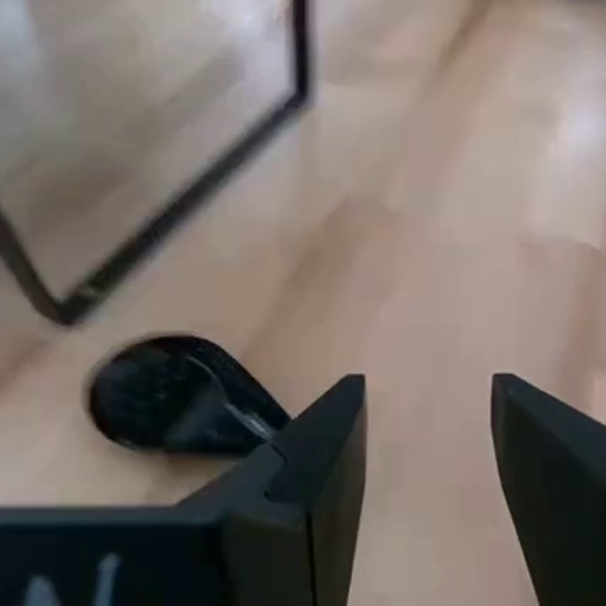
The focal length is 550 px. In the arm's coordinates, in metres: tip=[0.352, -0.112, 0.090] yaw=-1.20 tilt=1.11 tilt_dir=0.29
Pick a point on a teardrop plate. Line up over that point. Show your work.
Teardrop plate: at (169, 396)
Where the gripper would land: (373, 564)
Error right in the image ≈ -0.077 m
Error up in the image ≈ 0.053 m
Image right, in the arm's axes = (cos(yaw), sin(yaw)) = (cos(-1.20), sin(-1.20)) = (0.362, -0.932)
Image up, in the arm's axes = (-sin(yaw), cos(yaw)) = (0.932, 0.362)
Move = error right × image right + error up × image up = -0.077 × (0.362, -0.932) + 0.053 × (0.932, 0.362) = (0.022, 0.091) m
New position = tip + move = (0.352, -0.112) + (0.022, 0.091) = (0.374, -0.021) m
Length of the move = √(0.022² + 0.091²) = 0.094 m
Lined up before moving (within 0.02 m)? 0.094 ≥ 0.02, so no
